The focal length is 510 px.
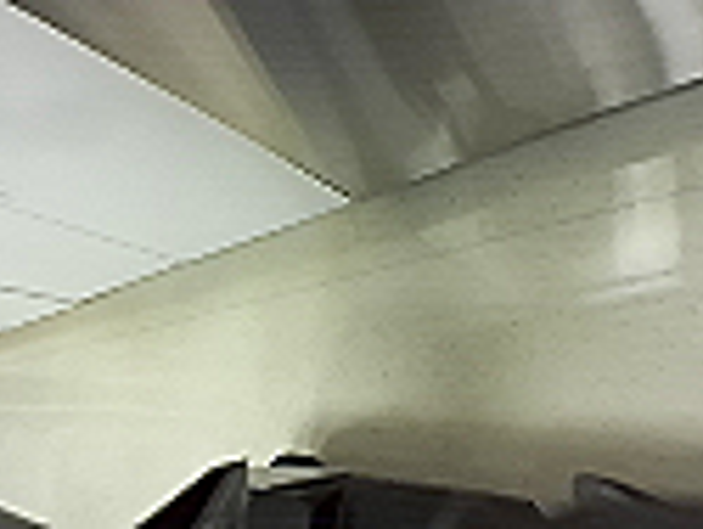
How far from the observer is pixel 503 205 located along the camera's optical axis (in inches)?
32.66

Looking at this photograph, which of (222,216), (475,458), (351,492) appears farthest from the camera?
(222,216)

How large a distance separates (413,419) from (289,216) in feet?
1.34

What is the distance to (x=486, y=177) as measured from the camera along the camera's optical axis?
85.8 cm

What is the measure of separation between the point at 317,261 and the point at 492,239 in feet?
1.17

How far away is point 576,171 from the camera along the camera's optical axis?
0.78 m

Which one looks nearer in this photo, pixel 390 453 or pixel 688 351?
pixel 688 351

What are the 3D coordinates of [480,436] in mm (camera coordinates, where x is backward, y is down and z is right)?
(-764, 256, 192)

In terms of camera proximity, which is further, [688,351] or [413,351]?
[413,351]

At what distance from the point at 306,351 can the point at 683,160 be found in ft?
2.22

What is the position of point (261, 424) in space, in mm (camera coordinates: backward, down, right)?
(-1001, 319, -179)

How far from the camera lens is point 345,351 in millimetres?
929

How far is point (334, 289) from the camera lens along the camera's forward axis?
981 mm

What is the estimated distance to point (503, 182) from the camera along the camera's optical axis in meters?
0.84

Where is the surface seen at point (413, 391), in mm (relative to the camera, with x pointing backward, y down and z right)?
(-838, 208, 101)

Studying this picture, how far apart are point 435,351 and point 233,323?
0.50 m

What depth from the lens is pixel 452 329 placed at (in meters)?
0.83

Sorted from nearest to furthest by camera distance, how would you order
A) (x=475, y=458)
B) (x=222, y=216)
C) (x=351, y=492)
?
(x=351, y=492), (x=475, y=458), (x=222, y=216)

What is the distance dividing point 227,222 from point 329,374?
339mm

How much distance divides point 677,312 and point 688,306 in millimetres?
14

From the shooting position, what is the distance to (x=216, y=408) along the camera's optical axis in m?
1.09

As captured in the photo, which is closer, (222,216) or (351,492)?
(351,492)

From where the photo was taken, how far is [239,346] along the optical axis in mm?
1096
